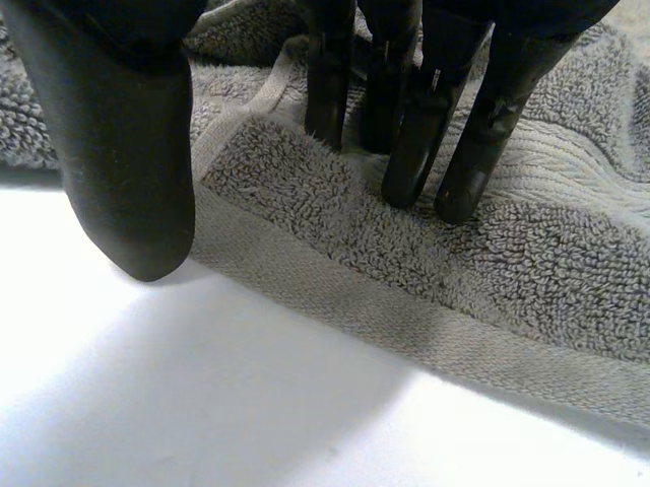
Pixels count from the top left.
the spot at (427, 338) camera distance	143 millimeters
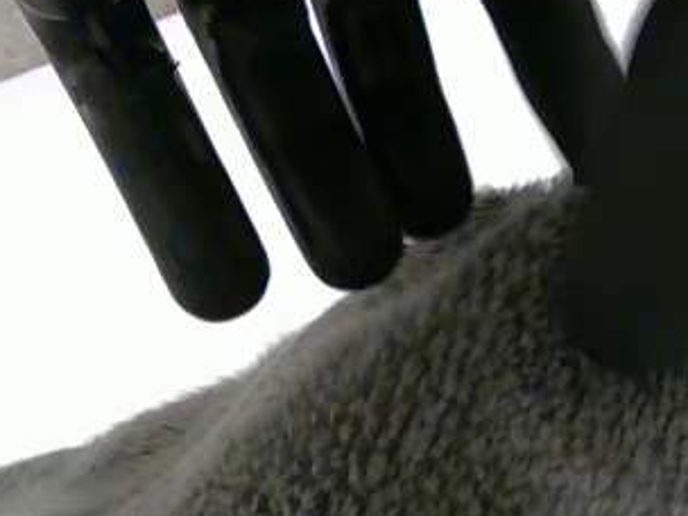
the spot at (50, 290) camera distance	408 millimeters
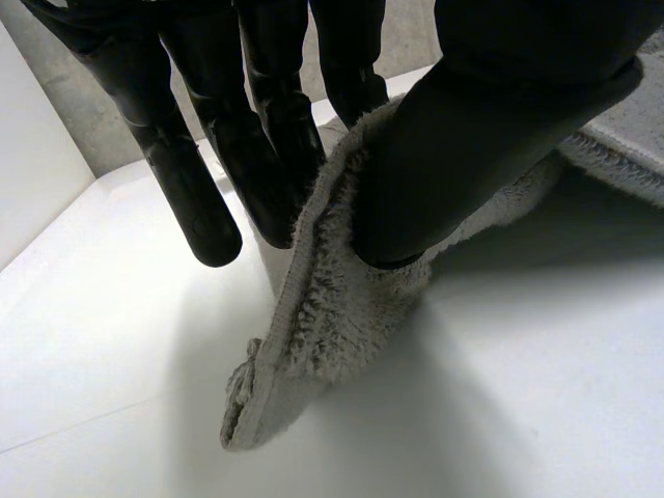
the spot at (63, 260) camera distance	348 millimeters
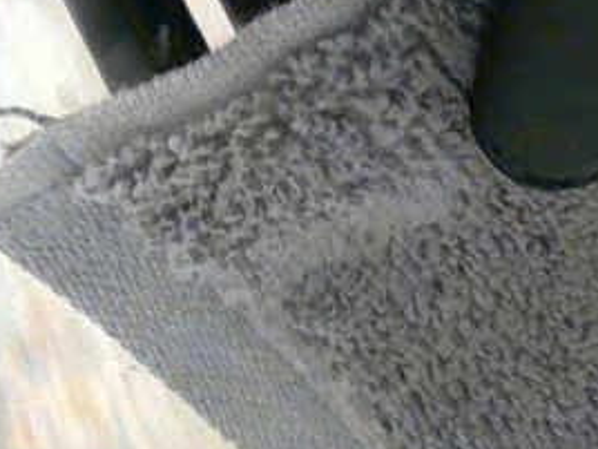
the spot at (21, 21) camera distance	728 millimeters
